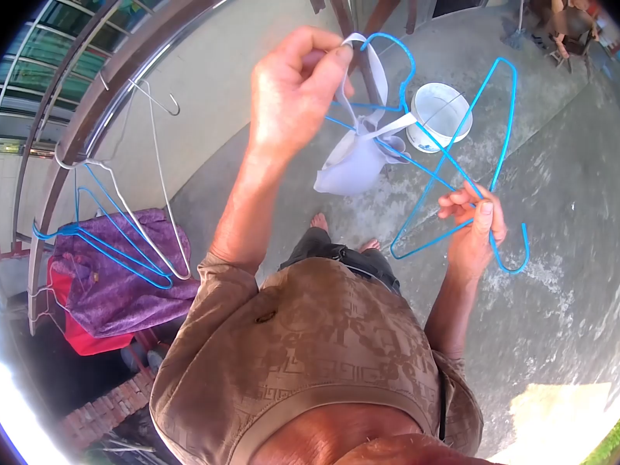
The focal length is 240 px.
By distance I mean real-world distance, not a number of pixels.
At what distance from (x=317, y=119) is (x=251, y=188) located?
0.091 meters

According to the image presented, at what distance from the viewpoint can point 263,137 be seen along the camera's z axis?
18.4 centimetres

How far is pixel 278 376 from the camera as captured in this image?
165 mm

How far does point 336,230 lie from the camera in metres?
1.362

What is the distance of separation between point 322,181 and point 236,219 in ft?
0.671

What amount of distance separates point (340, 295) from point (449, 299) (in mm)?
174

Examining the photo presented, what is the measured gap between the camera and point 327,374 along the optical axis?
0.538 feet

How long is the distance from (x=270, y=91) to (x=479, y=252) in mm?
287

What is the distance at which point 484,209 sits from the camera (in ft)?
0.703

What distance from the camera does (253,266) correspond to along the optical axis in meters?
0.343

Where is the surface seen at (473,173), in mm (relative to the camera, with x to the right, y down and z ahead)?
(919, -344, 1090)

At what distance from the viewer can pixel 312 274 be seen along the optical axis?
0.362 meters

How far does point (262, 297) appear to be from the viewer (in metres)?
0.313

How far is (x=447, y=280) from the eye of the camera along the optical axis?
0.311m

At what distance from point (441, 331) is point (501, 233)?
18.5 centimetres

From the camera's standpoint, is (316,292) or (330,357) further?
(316,292)

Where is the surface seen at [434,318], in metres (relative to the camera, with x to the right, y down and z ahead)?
(0.206, 0.142, 0.337)

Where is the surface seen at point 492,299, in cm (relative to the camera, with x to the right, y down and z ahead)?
(119.6, 43.2, 117.9)

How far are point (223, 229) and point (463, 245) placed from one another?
0.985 ft
